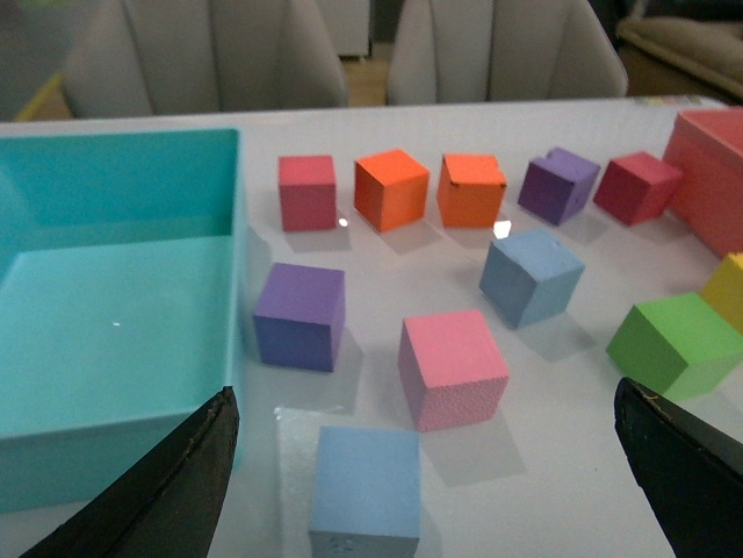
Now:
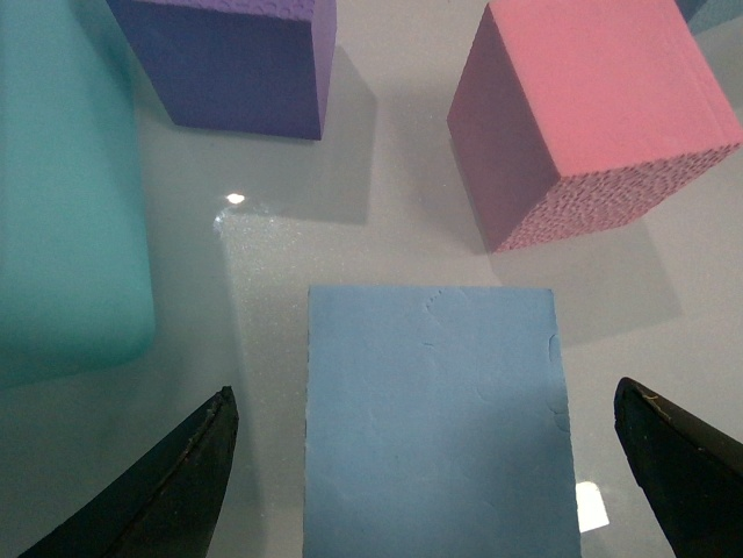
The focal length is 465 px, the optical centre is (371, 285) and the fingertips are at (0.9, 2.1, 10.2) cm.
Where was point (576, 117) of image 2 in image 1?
[435, 364]
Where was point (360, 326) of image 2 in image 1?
[339, 441]
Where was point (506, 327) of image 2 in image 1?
[398, 445]
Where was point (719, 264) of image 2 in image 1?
[546, 443]
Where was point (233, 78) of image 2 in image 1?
[295, 344]
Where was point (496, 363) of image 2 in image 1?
[392, 459]
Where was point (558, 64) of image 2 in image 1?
[430, 342]
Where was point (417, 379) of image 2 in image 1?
[360, 462]
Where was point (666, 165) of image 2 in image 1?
[477, 385]
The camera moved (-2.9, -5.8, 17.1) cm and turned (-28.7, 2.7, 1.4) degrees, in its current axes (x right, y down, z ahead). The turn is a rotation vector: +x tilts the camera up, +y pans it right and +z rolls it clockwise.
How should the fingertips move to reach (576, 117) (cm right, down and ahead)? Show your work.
Match in image 1: (435, 364)
Lens distortion: small
Corrected for the turn = (435, 364) rotated by (28.7, -2.7, -1.4) degrees = (414, 123)
Parallax in x = 414 - 576 = -162 px
Pixels from centre = 414 - 371 = 43 px
Depth = (focal length * move right - pixels from centre * move ahead) / parallax = (465 * (-2.9) - 43 * 17.1) / (-162) = (-1348.5 - 735.3) / (-162) = -2083.8 / (-162) = 12.9 cm
Right of the camera = (x - centre x) * depth / focal length = (576 - 371) * 12.9 / 465 = 5.7 cm
Down from the camera = (y - centre y) * depth / focal length = (117 - 285) * 12.9 / 465 = -4.7 cm
Offset = (right, down, depth) - fingertips = (5.7, -4.7, 12.9) - (0.9, 2.1, 10.2) = (4.8, -6.8, 2.7) cm
Is that point where the fingertips would close? no
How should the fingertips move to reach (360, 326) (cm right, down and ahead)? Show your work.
Match in image 1: (339, 441)
Lens distortion: small
Corrected for the turn = (339, 441) rotated by (28.7, -2.7, -1.4) degrees = (319, 203)
Parallax in y = 203 - 326 = -123 px
Pixels from centre = 203 - 285 = -82 px
Depth = (focal length * move down - pixels from centre * move ahead) / parallax = (465 * (-5.8) - (-82) * 17.1) / (-123) = (-2697 - (-1402.2)) / (-123) = -1294.8 / (-123) = 10.5 cm
Right of the camera = (x - centre x) * depth / focal length = (360 - 371) * 10.5 / 465 = -0.2 cm
Down from the camera = (y - centre y) * depth / focal length = (326 - 285) * 10.5 / 465 = 0.9 cm
Offset = (right, down, depth) - fingertips = (-0.2, 0.9, 10.5) - (0.9, 2.1, 10.2) = (-1.1, -1.2, 0.3) cm
Is that point where the fingertips would close? maybe
